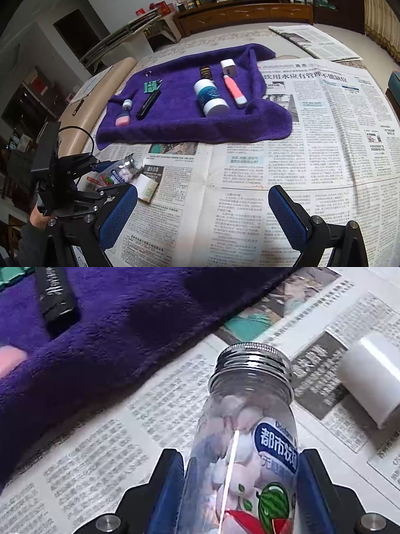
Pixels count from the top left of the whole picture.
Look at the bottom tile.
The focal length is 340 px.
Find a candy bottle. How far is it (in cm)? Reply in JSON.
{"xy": [244, 468], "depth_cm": 9.2}
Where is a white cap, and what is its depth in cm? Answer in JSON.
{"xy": [379, 378], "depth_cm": 12.3}
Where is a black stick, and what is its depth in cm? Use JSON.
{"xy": [56, 289], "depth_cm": 17.2}
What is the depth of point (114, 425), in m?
0.14
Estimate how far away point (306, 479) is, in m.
0.10
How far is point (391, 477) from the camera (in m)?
0.12
